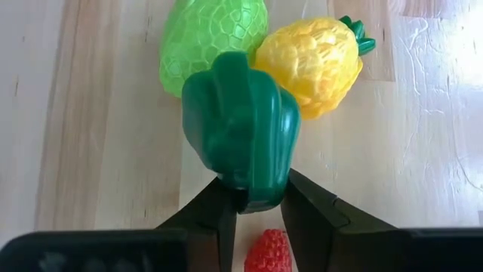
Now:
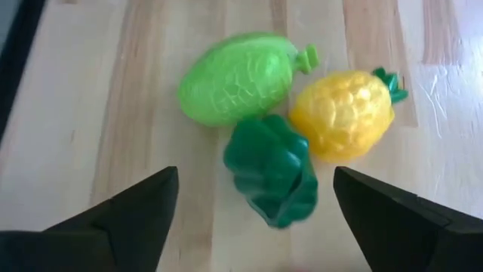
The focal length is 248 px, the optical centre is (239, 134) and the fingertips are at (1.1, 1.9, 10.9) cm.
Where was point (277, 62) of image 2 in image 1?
[251, 7]
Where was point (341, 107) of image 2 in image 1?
[304, 53]
